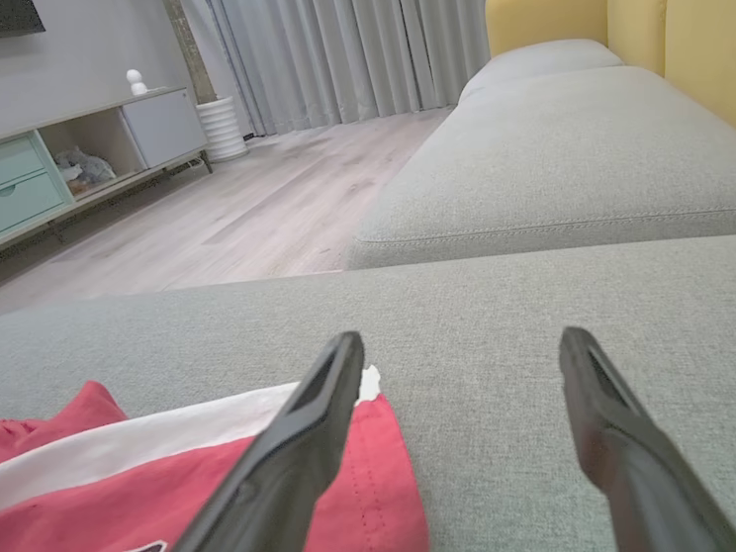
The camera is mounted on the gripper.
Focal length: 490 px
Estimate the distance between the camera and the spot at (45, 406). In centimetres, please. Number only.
35
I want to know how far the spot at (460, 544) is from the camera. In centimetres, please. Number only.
17
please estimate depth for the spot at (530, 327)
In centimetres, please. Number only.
27
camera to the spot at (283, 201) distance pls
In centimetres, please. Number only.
220
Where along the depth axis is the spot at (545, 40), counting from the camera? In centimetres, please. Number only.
239
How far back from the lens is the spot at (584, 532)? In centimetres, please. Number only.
16
